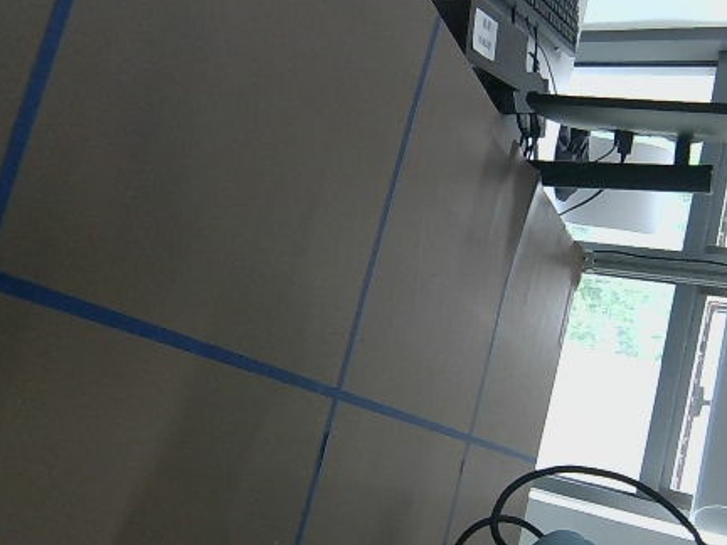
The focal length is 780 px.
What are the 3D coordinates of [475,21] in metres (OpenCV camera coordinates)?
(0.138, -0.310, 0.983)

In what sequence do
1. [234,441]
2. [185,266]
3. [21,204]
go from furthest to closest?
[234,441], [185,266], [21,204]

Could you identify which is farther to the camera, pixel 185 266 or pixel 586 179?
pixel 586 179

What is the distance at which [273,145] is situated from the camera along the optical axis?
1.888 feet

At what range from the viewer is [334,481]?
28.13 inches

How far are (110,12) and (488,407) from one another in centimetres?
76.9

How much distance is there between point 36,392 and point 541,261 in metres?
0.879

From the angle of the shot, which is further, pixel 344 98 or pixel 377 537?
pixel 377 537

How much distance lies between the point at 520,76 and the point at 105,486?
2.654ft

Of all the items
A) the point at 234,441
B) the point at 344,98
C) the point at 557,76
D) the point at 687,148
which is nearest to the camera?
the point at 234,441

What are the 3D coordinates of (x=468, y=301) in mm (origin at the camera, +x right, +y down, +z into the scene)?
(127, 36, 942)

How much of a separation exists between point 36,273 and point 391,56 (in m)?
0.403

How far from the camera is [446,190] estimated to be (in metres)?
0.846

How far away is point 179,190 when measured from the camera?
49.7cm

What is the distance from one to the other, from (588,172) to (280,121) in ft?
2.291

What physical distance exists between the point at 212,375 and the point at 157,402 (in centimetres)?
5.4

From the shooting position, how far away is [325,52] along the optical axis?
2.030 feet

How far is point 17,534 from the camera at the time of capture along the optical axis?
418 mm

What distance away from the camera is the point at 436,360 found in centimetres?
88.4

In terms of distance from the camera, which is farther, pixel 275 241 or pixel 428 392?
pixel 428 392

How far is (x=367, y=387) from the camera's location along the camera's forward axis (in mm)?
747

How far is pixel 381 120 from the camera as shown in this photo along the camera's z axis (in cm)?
70.6

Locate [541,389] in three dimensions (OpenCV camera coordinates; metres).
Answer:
(0.291, 0.192, 1.269)
